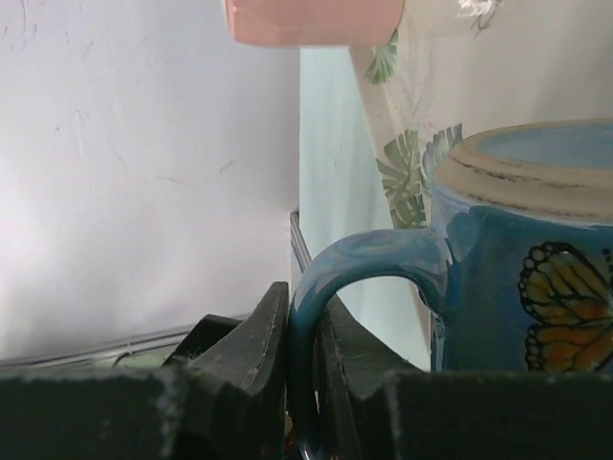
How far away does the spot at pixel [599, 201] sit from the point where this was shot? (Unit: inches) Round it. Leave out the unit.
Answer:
3
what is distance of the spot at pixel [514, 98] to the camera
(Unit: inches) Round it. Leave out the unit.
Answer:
8
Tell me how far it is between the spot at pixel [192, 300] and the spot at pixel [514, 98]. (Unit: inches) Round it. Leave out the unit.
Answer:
33
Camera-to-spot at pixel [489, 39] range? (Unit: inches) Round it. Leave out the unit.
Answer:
8
